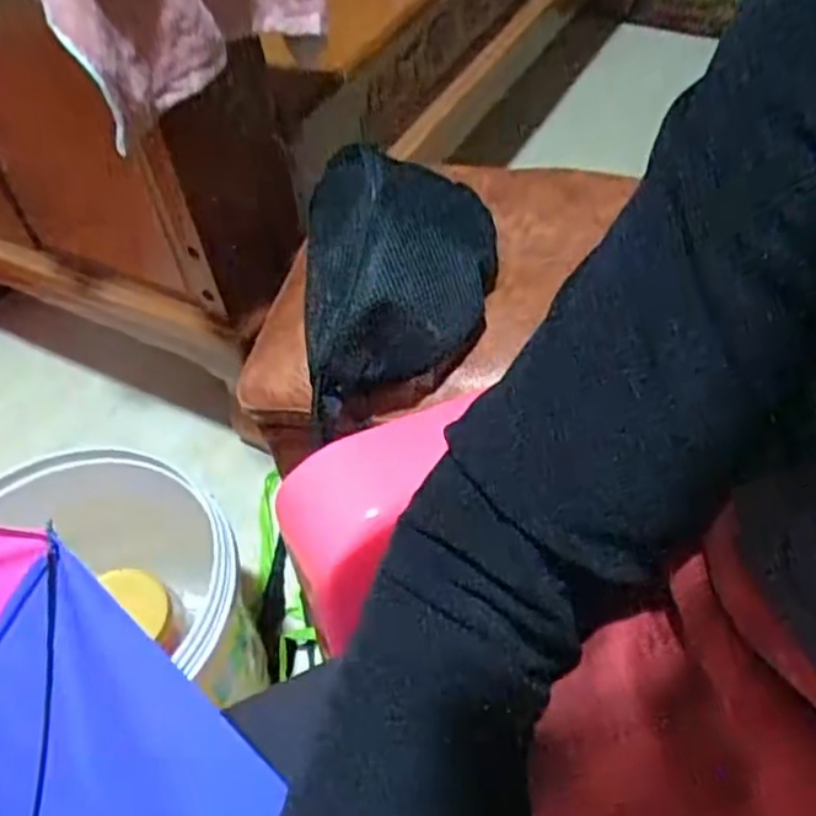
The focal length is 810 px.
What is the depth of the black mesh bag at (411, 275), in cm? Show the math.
Edge pixels: (361, 142), (349, 432)
Real size ~ 22.0 cm
Apparent size = sqrt((361 - 349)**2 + (432 - 142)**2) = 290 px
Depth = focal length * real size / apparent size = 810 * 22.0 / 290 = 61.4 cm
